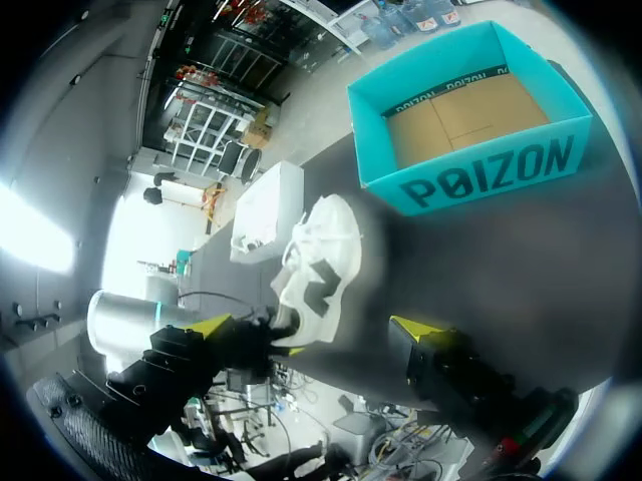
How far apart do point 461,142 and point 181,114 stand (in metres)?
5.004

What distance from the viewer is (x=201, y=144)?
3509 mm

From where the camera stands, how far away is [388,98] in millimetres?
399

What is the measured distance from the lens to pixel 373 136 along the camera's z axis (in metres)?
0.380

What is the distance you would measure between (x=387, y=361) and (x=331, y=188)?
1.542 feet

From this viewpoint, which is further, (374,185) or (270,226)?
(270,226)

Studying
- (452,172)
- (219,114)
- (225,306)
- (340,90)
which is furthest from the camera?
(219,114)

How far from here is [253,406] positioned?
164.3 cm

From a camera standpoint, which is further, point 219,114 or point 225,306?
point 219,114

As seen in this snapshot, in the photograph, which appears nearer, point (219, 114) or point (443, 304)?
point (443, 304)

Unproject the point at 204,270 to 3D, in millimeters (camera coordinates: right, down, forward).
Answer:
(-962, 234, 1662)

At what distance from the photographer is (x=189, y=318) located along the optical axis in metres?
0.269

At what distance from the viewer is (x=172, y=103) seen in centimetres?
331.0

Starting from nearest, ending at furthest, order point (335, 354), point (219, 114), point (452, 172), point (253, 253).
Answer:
1. point (452, 172)
2. point (335, 354)
3. point (253, 253)
4. point (219, 114)

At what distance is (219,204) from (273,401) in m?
4.228

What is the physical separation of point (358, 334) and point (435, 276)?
215 millimetres

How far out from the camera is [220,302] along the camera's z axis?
1197mm

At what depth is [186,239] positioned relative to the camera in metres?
4.208

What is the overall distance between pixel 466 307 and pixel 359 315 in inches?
9.34

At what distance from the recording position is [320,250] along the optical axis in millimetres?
340

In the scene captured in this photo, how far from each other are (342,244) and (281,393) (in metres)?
2.088

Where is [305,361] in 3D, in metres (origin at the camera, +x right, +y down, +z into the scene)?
(-0.027, 0.344, 0.551)

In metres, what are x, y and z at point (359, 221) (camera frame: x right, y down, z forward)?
(0.107, -0.051, 0.497)
